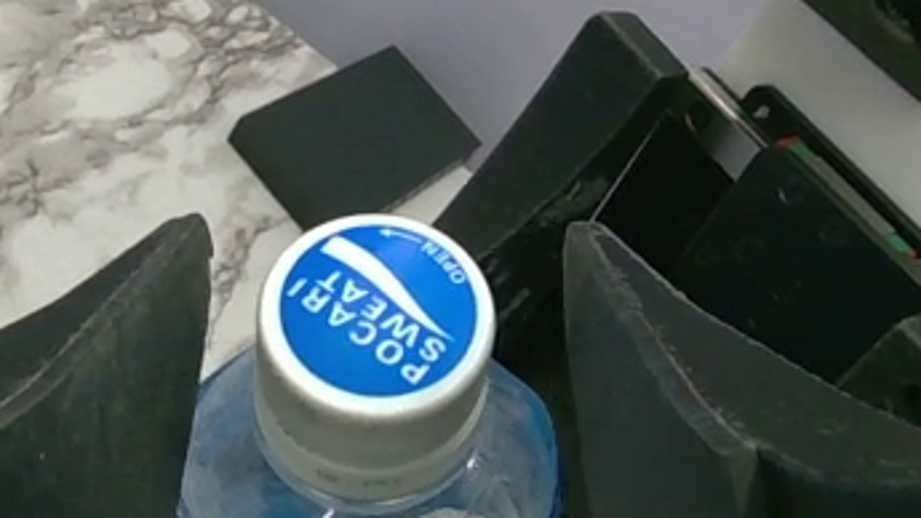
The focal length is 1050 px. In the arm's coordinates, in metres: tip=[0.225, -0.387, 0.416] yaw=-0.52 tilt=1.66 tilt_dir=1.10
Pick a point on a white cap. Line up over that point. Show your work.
White cap: at (375, 305)
Where the gripper would land: below the image
Offset right in the image ≈ -0.005 m
Offset up in the image ≈ -0.018 m (measured in the arm's xy plane; from this camera angle, the point appears above the landing spot)
Image right, in the arm's axes = (cos(yaw), sin(yaw)) = (cos(-0.52), sin(-0.52)) = (0.868, -0.497)
Image up, in the arm's axes = (-sin(yaw), cos(yaw)) = (0.497, 0.868)
Move = offset right × image right + offset up × image up = -0.005 × (0.868, -0.497) + (-0.018) × (0.497, 0.868) = (-0.013, -0.013) m
Goal = tip + move = (0.225, -0.387) + (-0.013, -0.013) = (0.212, -0.400) m
Length of the move = √((-0.013)² + (-0.013)²) = 0.018 m
Lined up already (within 0.02 m)? 0.018 < 0.02, so yes
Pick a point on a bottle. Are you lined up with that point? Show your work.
Bottle: at (367, 513)
Where the gripper would land: below the image
Offset right in the image ≈ 0.007 m
Offset up in the image ≈ -0.032 m (measured in the arm's xy plane; from this camera angle, the point appears above the landing spot)
Image right, in the arm's axes = (cos(yaw), sin(yaw)) = (cos(-0.52), sin(-0.52)) = (0.868, -0.497)
Image up, in the arm's axes = (-sin(yaw), cos(yaw)) = (0.497, 0.868)
Move = offset right × image right + offset up × image up = 0.007 × (0.868, -0.497) + (-0.032) × (0.497, 0.868) = (-0.010, -0.031) m
Goal = tip + move = (0.225, -0.387) + (-0.010, -0.031) = (0.215, -0.418) m
Length of the move = √((-0.010)² + (-0.031)²) = 0.033 m
Lined up (within 0.02 m)? 0.033 ≥ 0.02, so no
